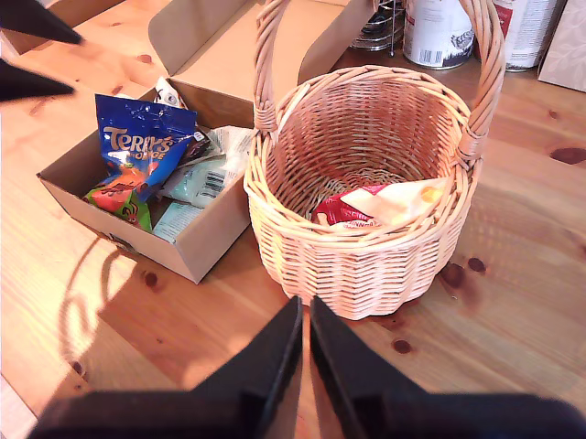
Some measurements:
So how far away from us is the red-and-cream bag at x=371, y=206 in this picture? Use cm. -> roughly 31.9 cm
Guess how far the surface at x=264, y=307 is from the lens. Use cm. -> roughly 37.9 cm
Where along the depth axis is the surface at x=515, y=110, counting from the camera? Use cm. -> roughly 51.2 cm
